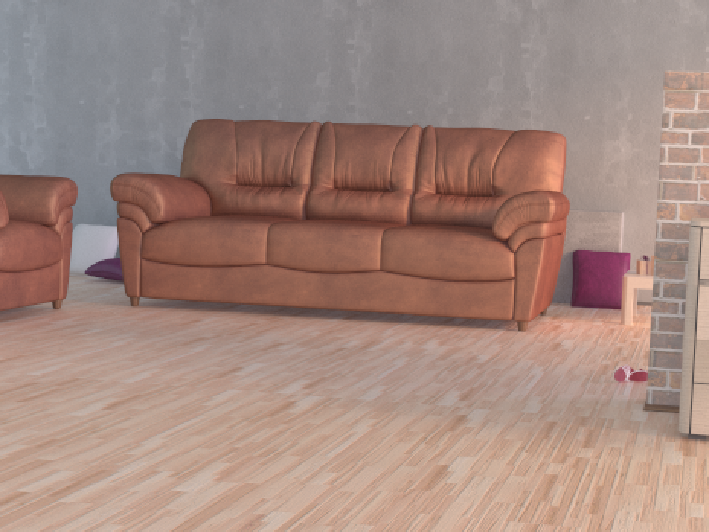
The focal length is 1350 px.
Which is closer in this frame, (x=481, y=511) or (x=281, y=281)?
(x=481, y=511)

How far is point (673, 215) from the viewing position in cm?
414

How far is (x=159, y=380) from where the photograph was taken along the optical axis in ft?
14.7

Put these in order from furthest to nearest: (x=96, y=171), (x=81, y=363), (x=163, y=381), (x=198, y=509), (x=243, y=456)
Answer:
(x=96, y=171)
(x=81, y=363)
(x=163, y=381)
(x=243, y=456)
(x=198, y=509)

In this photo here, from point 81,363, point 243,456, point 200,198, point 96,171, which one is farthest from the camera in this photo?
point 96,171

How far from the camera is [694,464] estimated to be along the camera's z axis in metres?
3.41

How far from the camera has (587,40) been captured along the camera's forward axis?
25.5ft

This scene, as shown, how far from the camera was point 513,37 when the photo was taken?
7.87 m

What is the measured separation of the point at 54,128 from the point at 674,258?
212 inches

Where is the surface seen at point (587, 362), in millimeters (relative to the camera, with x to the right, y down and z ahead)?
(916, 377, 5263)

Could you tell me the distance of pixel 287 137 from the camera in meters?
7.23

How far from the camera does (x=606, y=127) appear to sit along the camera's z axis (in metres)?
7.76

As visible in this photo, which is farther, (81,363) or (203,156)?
(203,156)

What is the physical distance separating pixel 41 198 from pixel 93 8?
8.42 feet

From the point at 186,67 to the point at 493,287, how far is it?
3.03 m

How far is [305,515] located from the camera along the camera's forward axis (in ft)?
9.14

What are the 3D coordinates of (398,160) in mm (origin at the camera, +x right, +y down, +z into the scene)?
(231, -546, 7026)

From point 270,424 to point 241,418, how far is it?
0.38ft

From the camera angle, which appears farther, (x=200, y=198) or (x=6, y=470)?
(x=200, y=198)

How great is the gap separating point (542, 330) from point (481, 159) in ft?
3.50

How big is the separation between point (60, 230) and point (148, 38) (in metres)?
2.40

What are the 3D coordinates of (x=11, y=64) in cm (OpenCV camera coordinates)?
(-216, -127, 868)

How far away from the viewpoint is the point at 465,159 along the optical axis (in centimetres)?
694
